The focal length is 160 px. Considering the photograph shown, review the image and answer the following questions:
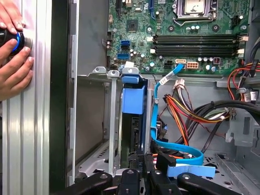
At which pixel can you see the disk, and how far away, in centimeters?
(133, 101), 16.9 centimeters

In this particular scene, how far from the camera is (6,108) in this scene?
392 millimetres

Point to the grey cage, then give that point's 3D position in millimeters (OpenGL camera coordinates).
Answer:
(97,122), at (-60, -42, -299)

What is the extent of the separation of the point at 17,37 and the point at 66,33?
10.00 inches

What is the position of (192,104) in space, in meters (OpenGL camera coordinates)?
(0.119, -0.010, -0.303)

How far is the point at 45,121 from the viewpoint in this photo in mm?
374

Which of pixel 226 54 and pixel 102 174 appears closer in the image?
pixel 102 174

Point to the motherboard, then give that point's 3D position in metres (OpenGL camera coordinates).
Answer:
[183, 32], at (0.096, 0.121, -0.289)

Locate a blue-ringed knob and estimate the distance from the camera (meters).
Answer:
(21, 41), 0.347 meters

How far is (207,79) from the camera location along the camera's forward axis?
29.4cm

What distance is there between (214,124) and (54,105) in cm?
27.0

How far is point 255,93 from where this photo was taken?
232 millimetres

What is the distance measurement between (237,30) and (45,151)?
0.47m

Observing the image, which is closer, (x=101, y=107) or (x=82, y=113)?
(x=82, y=113)

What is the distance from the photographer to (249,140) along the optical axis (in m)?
0.24

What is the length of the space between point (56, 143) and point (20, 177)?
33.1 cm

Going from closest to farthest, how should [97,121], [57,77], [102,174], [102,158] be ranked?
[102,174]
[57,77]
[102,158]
[97,121]

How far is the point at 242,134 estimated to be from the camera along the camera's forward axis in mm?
240

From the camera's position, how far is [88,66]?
0.832ft

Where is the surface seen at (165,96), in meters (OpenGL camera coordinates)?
(0.060, 0.006, -0.276)

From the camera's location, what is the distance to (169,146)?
0.690 feet

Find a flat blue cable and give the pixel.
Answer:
[175, 146]
